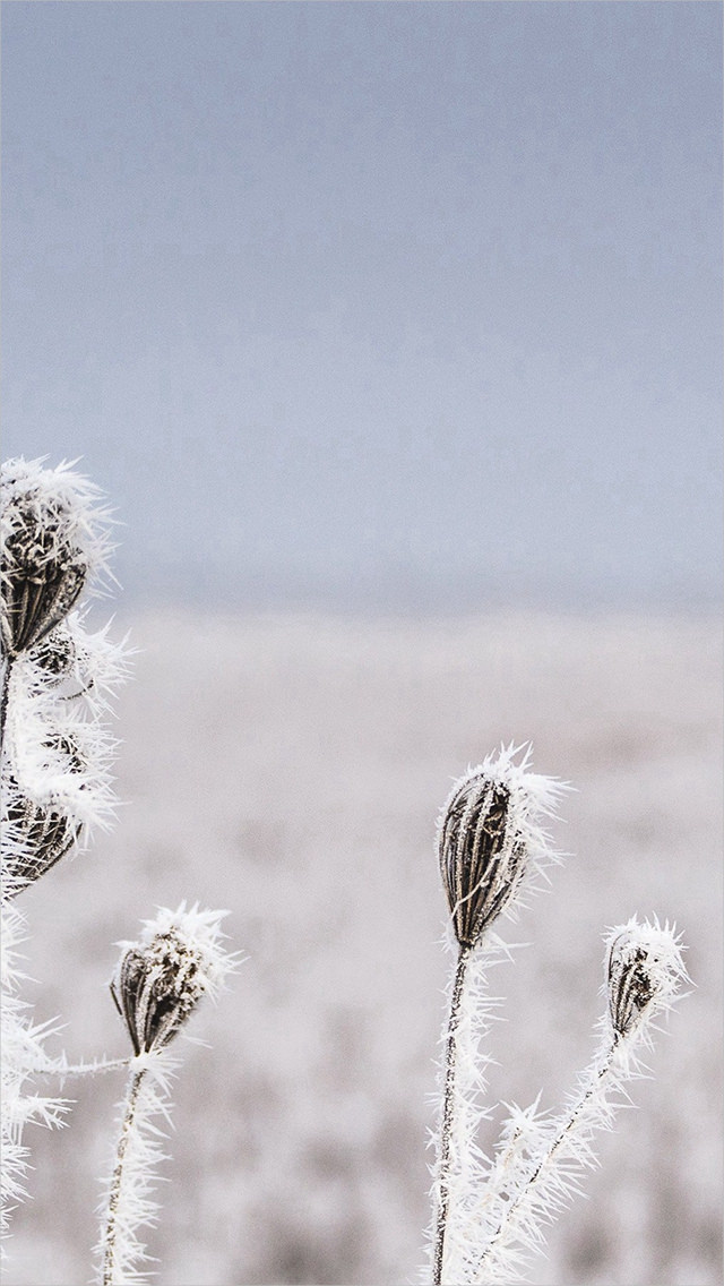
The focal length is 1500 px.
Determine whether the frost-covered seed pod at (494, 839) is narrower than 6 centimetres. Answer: Yes
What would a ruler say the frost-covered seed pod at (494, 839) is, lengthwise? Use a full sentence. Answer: The physical length of the frost-covered seed pod at (494, 839) comes to roughly 4.7 centimetres.
